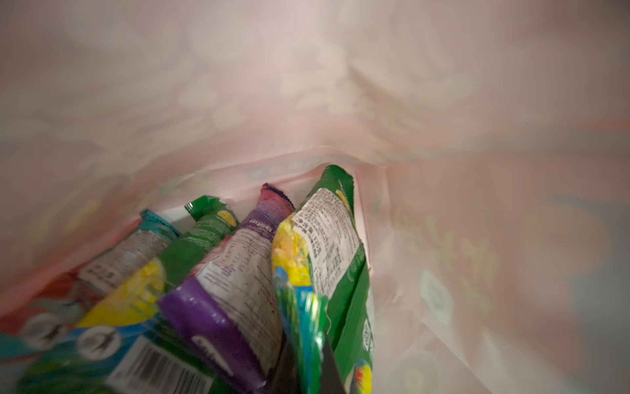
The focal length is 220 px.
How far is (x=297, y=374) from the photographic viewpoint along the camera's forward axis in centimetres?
6.5

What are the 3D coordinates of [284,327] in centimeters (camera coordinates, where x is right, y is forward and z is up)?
(-0.9, 7.7, -3.9)

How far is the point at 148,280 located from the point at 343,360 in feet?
0.320

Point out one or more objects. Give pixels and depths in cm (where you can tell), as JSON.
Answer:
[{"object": "purple packet", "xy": [235, 273]}, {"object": "green-yellow packet", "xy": [327, 245], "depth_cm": 10.6}]

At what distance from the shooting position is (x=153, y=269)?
0.363ft

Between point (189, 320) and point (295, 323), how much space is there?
47 millimetres

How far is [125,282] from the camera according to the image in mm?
103

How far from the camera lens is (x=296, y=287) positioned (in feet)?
0.255

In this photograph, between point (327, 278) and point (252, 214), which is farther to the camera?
point (252, 214)

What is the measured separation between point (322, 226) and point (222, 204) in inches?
3.66

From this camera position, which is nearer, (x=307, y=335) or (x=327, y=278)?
(x=307, y=335)

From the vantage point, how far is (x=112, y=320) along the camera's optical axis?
0.295ft

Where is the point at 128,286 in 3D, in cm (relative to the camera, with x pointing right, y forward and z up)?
(-8.4, 10.2, -3.4)

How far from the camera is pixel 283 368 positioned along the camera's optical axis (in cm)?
6.7

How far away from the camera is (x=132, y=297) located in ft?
0.324

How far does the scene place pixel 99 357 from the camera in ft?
0.267

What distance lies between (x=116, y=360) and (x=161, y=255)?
0.046 meters
